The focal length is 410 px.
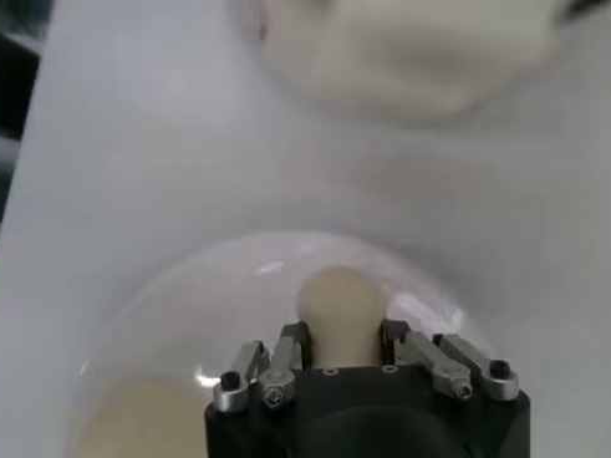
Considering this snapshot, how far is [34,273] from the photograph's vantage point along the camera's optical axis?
0.313m

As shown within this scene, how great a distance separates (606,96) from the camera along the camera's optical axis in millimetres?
388

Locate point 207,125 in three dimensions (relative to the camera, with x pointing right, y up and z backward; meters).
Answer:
(-0.080, 0.085, -0.342)

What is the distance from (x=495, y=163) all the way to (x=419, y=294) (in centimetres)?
14.6

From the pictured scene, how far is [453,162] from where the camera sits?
0.367 metres

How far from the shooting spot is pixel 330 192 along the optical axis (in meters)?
0.351

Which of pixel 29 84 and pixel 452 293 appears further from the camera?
pixel 29 84

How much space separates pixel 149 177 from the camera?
0.331m

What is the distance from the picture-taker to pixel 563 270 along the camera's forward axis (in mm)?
363

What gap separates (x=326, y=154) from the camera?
0.355 m

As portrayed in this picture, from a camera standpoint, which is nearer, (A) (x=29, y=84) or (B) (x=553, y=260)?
(B) (x=553, y=260)

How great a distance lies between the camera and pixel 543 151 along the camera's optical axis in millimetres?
377

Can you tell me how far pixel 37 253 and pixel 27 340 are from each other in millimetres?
64

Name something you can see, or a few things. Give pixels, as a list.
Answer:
- baozi [341,311]

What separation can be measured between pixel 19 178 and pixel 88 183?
0.051m

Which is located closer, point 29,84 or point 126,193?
point 126,193

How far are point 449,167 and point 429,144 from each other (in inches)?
1.07

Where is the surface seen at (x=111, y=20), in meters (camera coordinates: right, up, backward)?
(-0.160, 0.172, -0.346)
